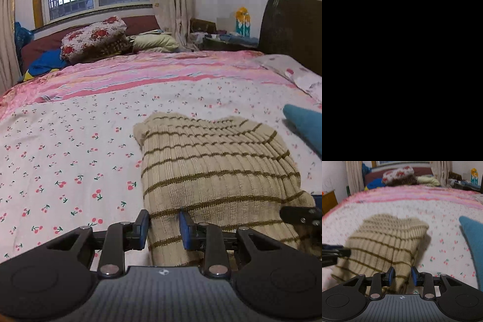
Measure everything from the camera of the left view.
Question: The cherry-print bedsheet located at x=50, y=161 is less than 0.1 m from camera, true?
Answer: no

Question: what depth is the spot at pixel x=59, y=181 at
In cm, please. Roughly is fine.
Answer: 24 cm

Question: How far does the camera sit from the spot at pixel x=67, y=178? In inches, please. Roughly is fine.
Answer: 10 in

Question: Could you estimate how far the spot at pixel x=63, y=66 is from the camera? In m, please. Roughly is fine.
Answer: 1.38 m

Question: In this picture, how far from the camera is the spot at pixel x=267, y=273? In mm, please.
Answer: 49 mm

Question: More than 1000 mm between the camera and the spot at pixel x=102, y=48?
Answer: yes

